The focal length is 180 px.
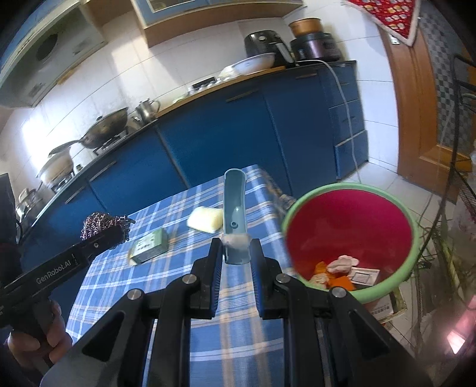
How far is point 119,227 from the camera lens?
0.518 ft

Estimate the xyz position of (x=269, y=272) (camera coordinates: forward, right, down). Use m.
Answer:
(0.083, 0.016, 0.037)

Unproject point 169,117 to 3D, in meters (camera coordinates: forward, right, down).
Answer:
(0.618, -0.254, -0.302)

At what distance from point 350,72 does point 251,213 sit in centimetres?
118.9

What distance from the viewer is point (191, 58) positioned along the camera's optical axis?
0.928m

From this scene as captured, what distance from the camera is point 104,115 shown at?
876 mm

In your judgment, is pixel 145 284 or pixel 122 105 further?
pixel 122 105

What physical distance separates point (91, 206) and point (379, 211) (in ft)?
3.265

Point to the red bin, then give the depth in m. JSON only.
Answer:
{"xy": [351, 220], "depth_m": 0.350}

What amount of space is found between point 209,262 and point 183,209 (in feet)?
1.251

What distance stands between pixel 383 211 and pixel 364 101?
1103mm

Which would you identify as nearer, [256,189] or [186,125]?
[256,189]

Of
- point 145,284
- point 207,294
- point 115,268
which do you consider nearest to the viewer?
point 207,294

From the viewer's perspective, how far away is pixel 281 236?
0.861 feet

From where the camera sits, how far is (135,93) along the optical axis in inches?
35.54

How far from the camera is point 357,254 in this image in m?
0.387

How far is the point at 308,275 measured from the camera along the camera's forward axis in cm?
40.7

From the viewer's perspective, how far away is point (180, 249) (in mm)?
330
